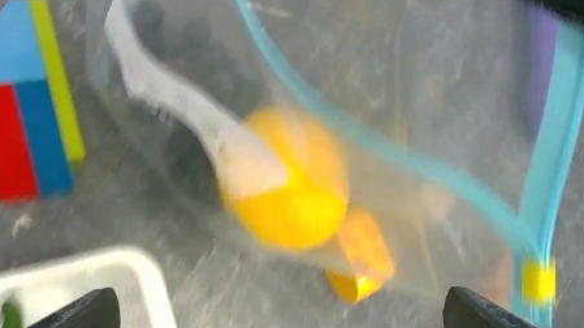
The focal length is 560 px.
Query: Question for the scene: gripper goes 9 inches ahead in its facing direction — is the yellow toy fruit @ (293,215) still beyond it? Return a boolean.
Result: false
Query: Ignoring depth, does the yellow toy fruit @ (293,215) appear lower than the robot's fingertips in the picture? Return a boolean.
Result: false
